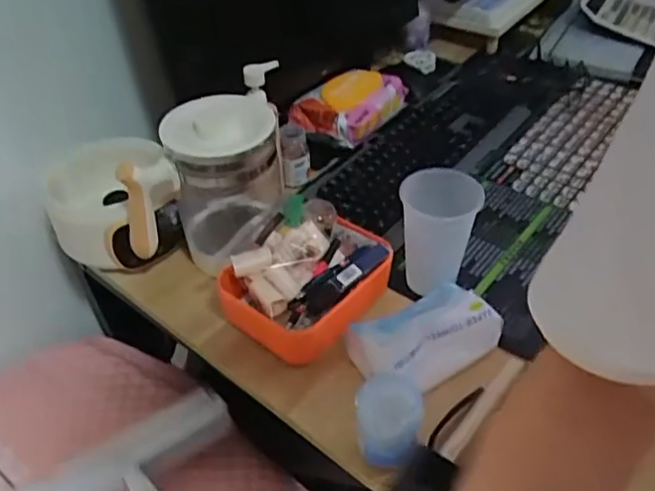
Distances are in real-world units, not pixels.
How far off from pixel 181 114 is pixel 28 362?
0.444 meters

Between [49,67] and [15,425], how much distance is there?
1.660 ft

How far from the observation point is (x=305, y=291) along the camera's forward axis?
619 millimetres

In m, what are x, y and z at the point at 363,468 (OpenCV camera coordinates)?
(0.033, 0.210, 0.563)

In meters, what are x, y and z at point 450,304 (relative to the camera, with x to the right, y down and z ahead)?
(0.129, 0.062, 0.629)

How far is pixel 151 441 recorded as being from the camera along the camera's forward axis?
71.3 cm

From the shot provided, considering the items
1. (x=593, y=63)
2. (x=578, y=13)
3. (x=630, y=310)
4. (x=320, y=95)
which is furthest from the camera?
(x=578, y=13)

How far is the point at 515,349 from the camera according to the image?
661mm

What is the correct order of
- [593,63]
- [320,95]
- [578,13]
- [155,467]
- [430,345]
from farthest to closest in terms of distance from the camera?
[578,13] > [593,63] > [320,95] > [155,467] > [430,345]

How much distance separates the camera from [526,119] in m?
0.976

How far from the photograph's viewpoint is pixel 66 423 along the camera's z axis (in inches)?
30.73

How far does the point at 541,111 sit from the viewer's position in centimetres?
99.6

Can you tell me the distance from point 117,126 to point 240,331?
20.01 inches

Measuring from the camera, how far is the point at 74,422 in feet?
2.573

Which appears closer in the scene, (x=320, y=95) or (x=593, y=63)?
(x=320, y=95)

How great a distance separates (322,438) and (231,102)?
0.389m

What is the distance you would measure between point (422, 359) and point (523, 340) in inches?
5.66

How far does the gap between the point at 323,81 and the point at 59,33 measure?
1.266 feet

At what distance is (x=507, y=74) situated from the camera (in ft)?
3.606

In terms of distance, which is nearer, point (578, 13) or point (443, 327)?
point (443, 327)

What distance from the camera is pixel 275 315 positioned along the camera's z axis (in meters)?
0.639

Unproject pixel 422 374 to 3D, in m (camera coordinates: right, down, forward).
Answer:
(0.095, 0.128, 0.598)
